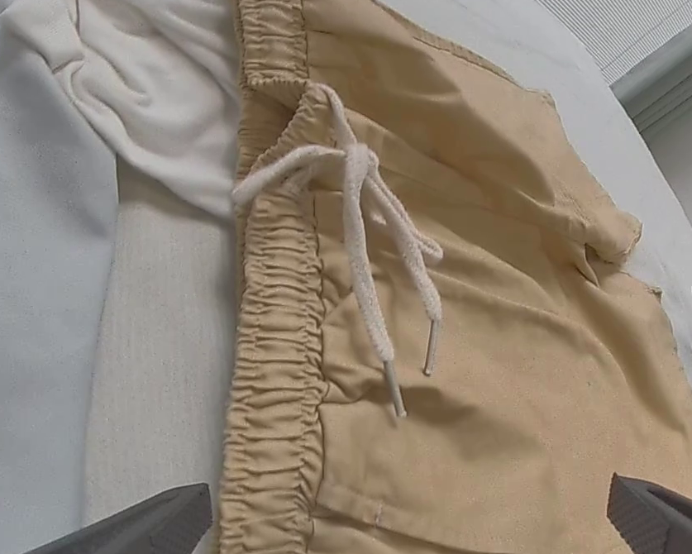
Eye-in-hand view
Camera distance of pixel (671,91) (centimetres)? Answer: approximately 145.7 centimetres
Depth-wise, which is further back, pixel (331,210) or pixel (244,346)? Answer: pixel (331,210)
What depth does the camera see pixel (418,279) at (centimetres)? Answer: approximately 17.1 centimetres
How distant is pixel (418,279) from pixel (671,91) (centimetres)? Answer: approximately 205.5 centimetres
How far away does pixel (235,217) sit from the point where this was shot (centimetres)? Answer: approximately 17.1 centimetres
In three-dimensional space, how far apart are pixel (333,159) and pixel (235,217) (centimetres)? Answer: approximately 4.6 centimetres
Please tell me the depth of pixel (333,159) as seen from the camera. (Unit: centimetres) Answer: approximately 16.5 centimetres
